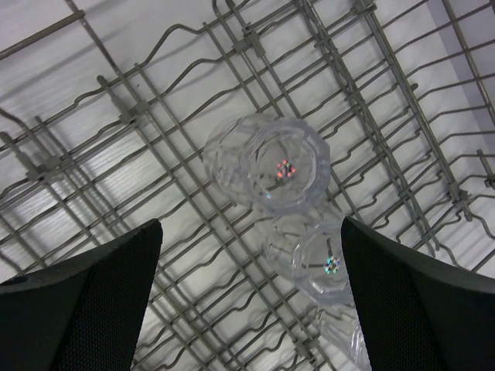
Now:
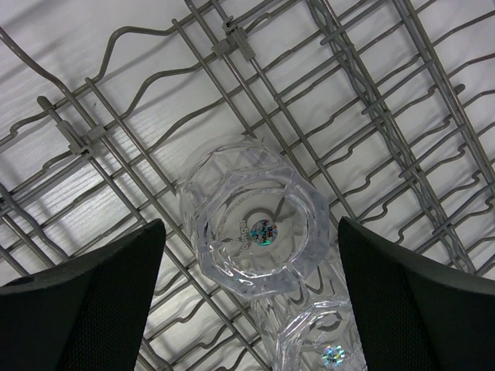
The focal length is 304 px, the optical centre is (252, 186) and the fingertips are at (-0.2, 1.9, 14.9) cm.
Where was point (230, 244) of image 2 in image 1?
[263, 179]
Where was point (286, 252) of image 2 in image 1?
[300, 186]
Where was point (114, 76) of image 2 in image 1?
[156, 63]
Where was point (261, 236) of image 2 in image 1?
[284, 173]
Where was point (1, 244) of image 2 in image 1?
[59, 196]
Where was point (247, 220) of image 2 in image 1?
[274, 161]
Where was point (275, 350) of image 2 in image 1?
[291, 266]
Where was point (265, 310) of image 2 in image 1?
[283, 234]
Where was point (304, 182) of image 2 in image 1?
[314, 134]
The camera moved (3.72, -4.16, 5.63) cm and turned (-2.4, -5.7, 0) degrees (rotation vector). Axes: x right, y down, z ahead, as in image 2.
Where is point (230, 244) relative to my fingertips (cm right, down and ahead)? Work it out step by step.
In image 1: (263, 179)
Lens distortion: small
With the camera's turn undone = (263, 179) rotated by (2.4, 5.7, 0) degrees = (294, 166)
Shift in y = 166 - 244 = -78 px
Pixels from centre = 166 - 186 = -20 px
Depth = (focal length * move down - pixels from centre * move ahead) / shift = (304 * (-4.16) - (-20) * 5.63) / (-78) = (-1264.64 - (-112.6)) / (-78) = -1152.04 / (-78) = 14.8 cm
Right of the camera = (x - centre x) * depth / focal length = (230 - 252) * 14.8 / 304 = -1.1 cm
Down from the camera = (y - centre y) * depth / focal length = (244 - 186) * 14.8 / 304 = 2.8 cm
Offset = (right, down, depth) - fingertips = (-1.1, 2.8, 14.8) - (-0.2, 1.9, 14.9) = (-0.9, 0.9, -0.1) cm
Would closing now pinch that exact spot? yes
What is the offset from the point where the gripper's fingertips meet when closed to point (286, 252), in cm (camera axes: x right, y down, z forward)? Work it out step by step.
In image 1: (300, 186)
Lens distortion: small
With the camera's turn undone = (300, 186) rotated by (2.4, 5.7, 0) degrees = (332, 173)
Shift in y = 173 - 252 = -79 px
Pixels from centre = 173 - 186 = -13 px
Depth = (focal length * move down - pixels from centre * move ahead) / shift = (304 * (-4.16) - (-13) * 5.63) / (-79) = (-1264.64 - (-73.19)) / (-79) = -1191.45 / (-79) = 15.1 cm
Right of the camera = (x - centre x) * depth / focal length = (286 - 252) * 15.1 / 304 = 1.7 cm
Down from the camera = (y - centre y) * depth / focal length = (252 - 186) * 15.1 / 304 = 3.3 cm
Offset = (right, down, depth) - fingertips = (1.7, 3.3, 15.1) - (-0.2, 1.9, 14.9) = (1.9, 1.4, 0.2) cm
Would closing now pinch that exact spot? maybe
